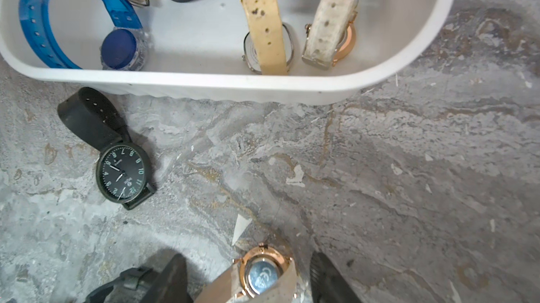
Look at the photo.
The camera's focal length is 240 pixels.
To center the translucent blue watch located at x=42, y=30 on the tool axis, the gripper moves 0.118 m left and 0.074 m up.
The along-axis distance from the fingertips to the translucent blue watch located at x=42, y=30 works out to 0.082 m.
For the fingers to line up with the black watch located at x=123, y=175, the hand should shift 0.094 m left.
Moving straight along its axis, the tool tip reaches the level of the black watch located at x=123, y=175 after 0.082 m.
